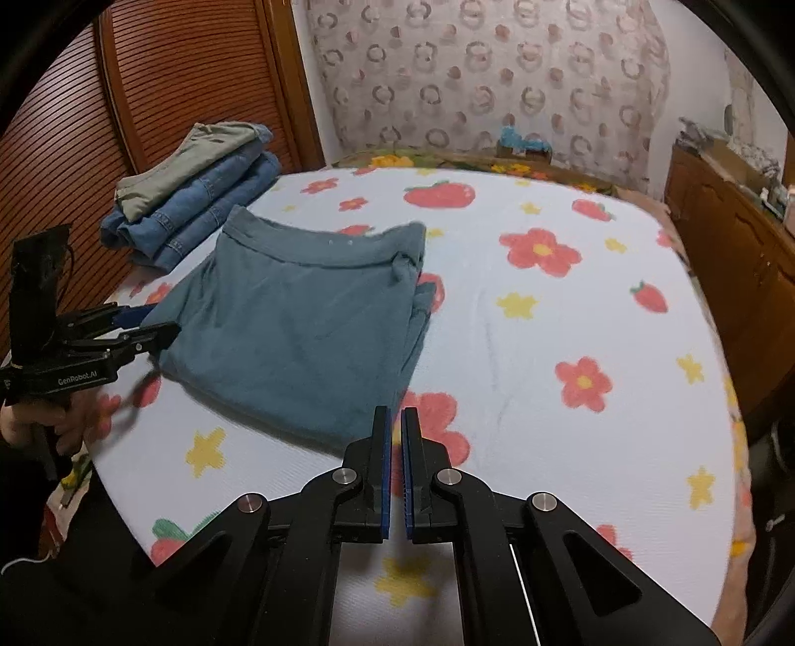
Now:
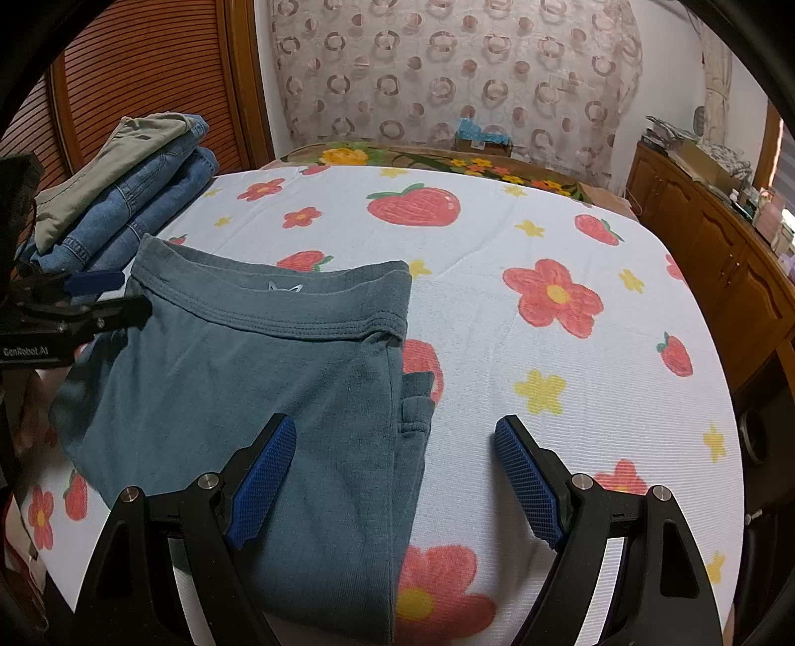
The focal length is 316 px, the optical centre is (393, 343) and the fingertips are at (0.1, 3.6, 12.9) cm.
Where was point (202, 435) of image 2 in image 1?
[276, 319]
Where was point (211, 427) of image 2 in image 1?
[283, 315]
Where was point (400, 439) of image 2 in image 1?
[410, 316]
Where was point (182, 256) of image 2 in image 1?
[263, 222]
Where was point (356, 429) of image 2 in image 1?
[382, 309]
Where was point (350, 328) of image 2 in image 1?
[382, 256]
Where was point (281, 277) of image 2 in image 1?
[338, 237]
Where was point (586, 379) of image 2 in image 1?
[556, 302]
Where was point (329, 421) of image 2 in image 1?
[365, 307]
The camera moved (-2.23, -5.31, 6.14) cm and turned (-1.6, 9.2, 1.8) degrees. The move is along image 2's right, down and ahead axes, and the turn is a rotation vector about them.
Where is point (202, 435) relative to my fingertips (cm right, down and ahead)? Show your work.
Match in image 1: (276, 319)
Lens distortion: too large to triangulate
Depth ~ 11.3 cm
Right of the camera ~ -8.2 cm
Down from the camera ~ 3.9 cm
From the fingertips = (right, down, depth) - fingertips = (-8.2, 3.9, 11.3) - (0.1, 3.6, 12.9) = (-8.3, 0.3, -1.6) cm
Between the fingers? no
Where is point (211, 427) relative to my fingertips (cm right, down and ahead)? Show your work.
Match in image 1: (283, 315)
Lens distortion: too large to triangulate
Depth ~ 11.6 cm
Right of the camera ~ -7.8 cm
Down from the camera ~ 3.6 cm
From the fingertips = (right, down, depth) - fingertips = (-7.8, 3.6, 11.6) - (0.1, 3.6, 12.9) = (-7.9, 0.0, -1.3) cm
Between the fingers? no
